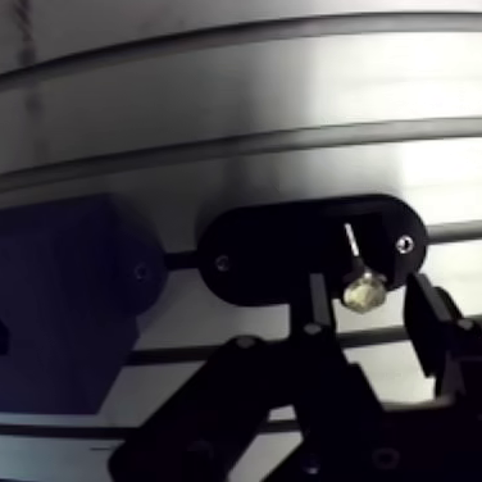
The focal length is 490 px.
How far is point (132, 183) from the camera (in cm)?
21.8
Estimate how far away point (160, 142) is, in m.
0.212
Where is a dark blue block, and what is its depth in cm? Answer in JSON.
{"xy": [35, 280], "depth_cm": 15.7}
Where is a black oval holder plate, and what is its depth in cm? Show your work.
Position in the image: (271, 242)
Endpoints: (197, 262), (427, 237)
Apparent span = √((427 - 197)² + (262 - 237)²) = 231 px
Physical span ≈ 10.4 cm
Depth = focal length · physical span / apparent span = 490 · 10.4 / 231 = 22.1 cm
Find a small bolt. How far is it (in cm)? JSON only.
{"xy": [405, 241], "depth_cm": 21.7}
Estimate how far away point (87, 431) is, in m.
0.261
